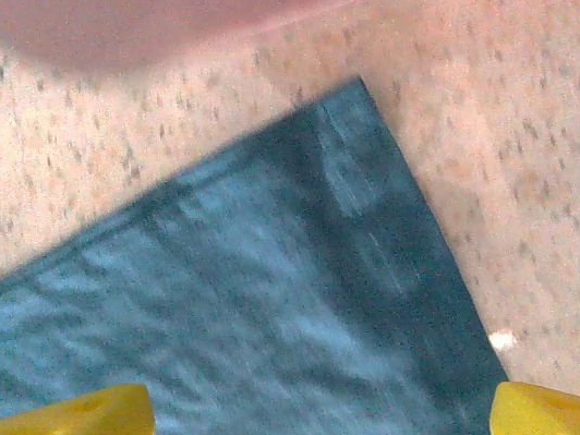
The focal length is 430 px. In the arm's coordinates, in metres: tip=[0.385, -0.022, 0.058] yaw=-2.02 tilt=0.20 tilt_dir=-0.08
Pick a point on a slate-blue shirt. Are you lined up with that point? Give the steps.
Slate-blue shirt: at (258, 341)
Spot straight below the gripper: (329, 316)
Gap right in the picture ≈ -0.023 m
Gap up in the picture ≈ -0.010 m
Picture right, in the arm's axes = (cos(yaw), sin(yaw)) = (cos(-2.02), sin(-2.02)) = (-0.434, -0.901)
Picture up, in the arm's axes = (-sin(yaw), cos(yaw)) = (0.901, -0.434)
Move = gap right × picture right + gap up × picture up = -0.023 × (-0.434, -0.901) + (-0.010) × (0.901, -0.434) = (0.001, 0.025) m
New position = tip + move = (0.385, -0.022) + (0.001, 0.025) = (0.386, 0.003) m
Distance to move = √(0.001² + 0.025²) = 0.025 m
Lined up (within 0.02 m)? 0.025 ≥ 0.02, so no
